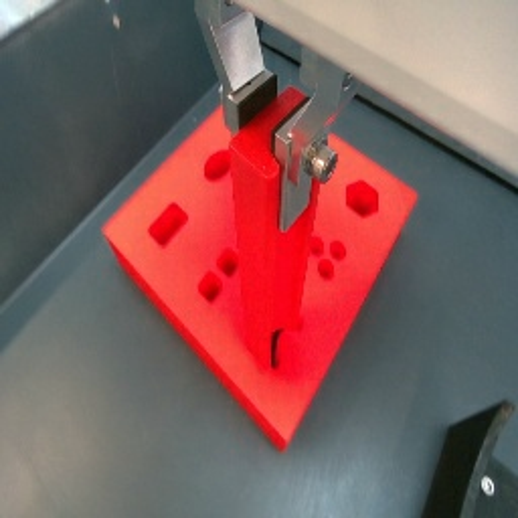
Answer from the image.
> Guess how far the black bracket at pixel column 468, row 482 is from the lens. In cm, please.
21.3
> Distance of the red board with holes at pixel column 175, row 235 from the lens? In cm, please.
30.5
